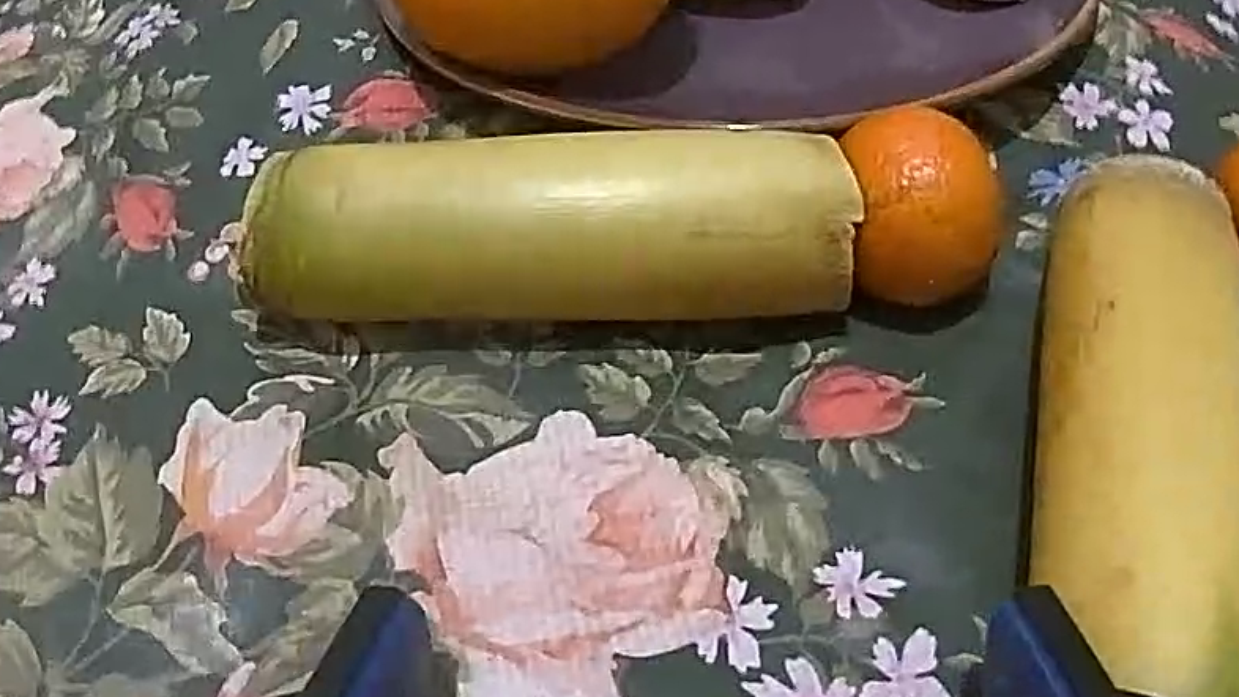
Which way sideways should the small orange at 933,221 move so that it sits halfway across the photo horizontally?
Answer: Left
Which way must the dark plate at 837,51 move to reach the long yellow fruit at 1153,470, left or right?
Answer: Right
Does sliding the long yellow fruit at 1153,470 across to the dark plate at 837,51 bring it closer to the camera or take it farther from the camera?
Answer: Farther
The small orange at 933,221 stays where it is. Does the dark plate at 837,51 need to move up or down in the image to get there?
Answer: Down
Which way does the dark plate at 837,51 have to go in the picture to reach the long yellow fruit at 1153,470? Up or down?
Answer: Down
